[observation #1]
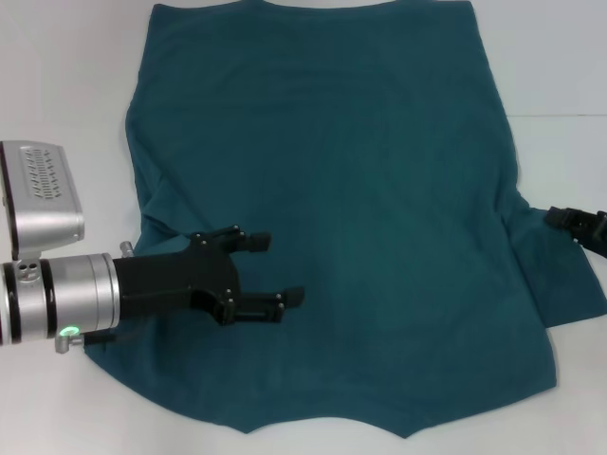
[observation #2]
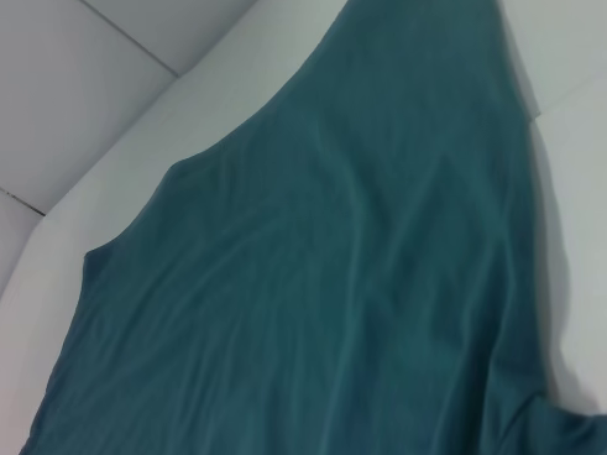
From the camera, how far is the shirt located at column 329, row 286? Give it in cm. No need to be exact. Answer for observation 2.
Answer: 42
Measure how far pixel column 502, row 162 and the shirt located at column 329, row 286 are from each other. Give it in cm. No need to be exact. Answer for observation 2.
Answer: 12
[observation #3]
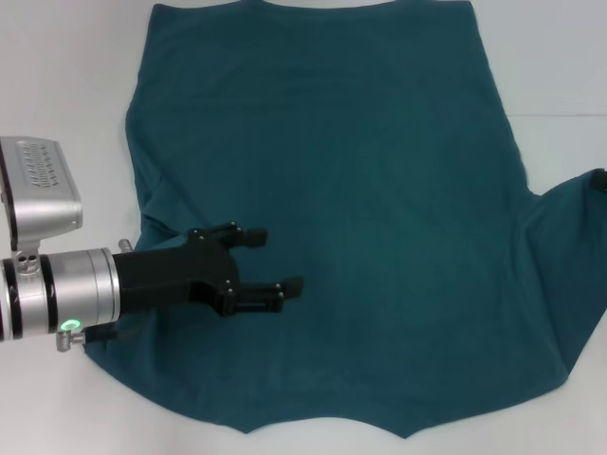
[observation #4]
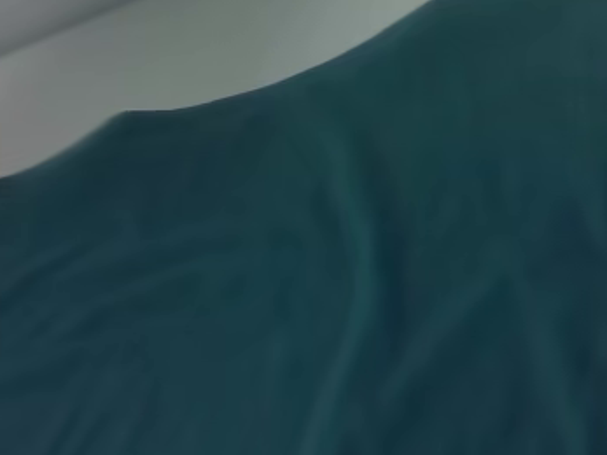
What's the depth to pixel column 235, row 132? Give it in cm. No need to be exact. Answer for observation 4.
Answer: 66
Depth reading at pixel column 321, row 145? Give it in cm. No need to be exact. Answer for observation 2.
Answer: 53
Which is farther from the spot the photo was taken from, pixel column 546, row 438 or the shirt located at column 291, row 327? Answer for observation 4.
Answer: shirt located at column 291, row 327
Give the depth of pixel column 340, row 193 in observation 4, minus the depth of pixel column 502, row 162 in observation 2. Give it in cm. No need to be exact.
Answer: 17
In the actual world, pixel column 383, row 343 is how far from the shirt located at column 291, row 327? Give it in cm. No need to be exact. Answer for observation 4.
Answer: 6
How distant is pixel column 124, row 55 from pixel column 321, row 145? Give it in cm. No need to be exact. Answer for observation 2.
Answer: 56
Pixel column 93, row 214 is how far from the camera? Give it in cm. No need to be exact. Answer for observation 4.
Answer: 67
